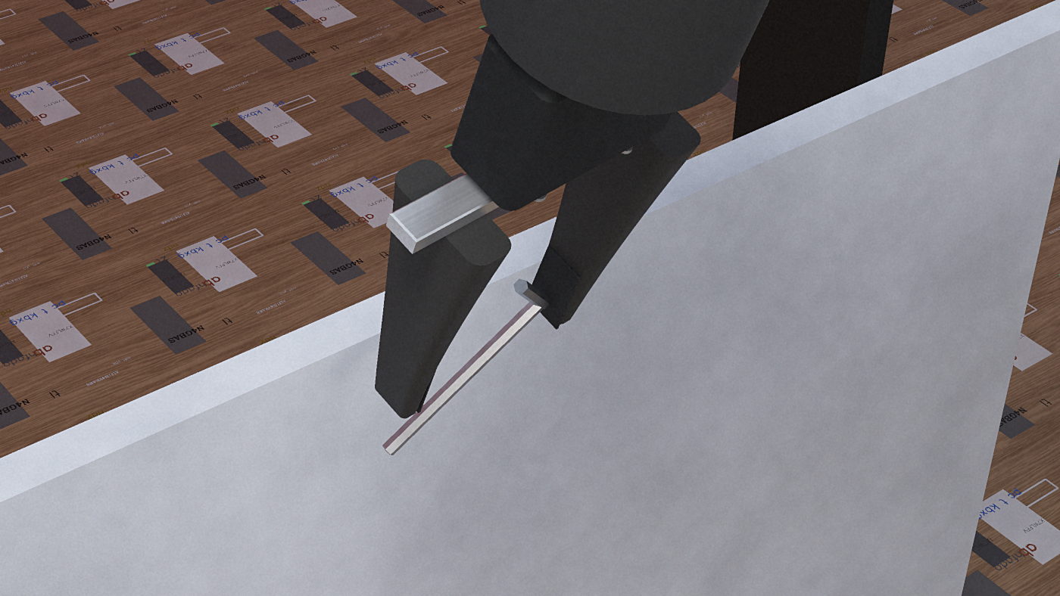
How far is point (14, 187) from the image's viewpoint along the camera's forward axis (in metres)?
2.443

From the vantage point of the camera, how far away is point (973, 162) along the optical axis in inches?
37.86

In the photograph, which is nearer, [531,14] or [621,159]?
[531,14]

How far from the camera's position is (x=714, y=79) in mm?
500

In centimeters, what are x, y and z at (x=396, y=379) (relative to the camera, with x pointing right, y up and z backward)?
(-4.0, -2.4, -60.1)

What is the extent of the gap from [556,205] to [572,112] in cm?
193.2

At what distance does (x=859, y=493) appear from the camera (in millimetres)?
1059

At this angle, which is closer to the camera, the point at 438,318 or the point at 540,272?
the point at 438,318

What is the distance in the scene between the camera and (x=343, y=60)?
269.6 cm

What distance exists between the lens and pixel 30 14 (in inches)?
109.03

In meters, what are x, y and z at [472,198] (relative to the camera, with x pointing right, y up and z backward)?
(-0.015, 0.027, -0.539)

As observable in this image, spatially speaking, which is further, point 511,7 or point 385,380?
point 385,380

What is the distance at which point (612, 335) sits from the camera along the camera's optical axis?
851 mm

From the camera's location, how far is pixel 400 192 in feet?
1.785

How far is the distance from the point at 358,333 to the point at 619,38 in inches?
11.87

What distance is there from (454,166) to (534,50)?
201.9 centimetres

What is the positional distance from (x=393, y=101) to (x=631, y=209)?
6.702 ft
